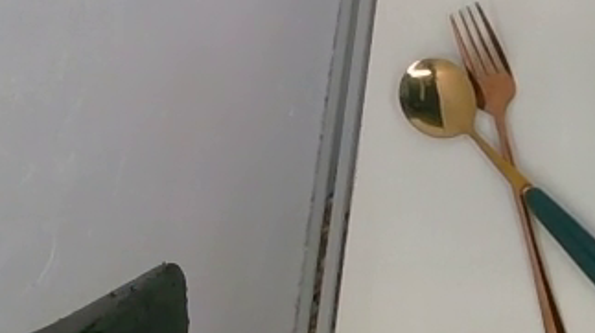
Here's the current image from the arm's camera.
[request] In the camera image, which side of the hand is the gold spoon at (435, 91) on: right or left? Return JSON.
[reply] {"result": "right"}
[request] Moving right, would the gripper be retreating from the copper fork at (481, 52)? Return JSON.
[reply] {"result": false}
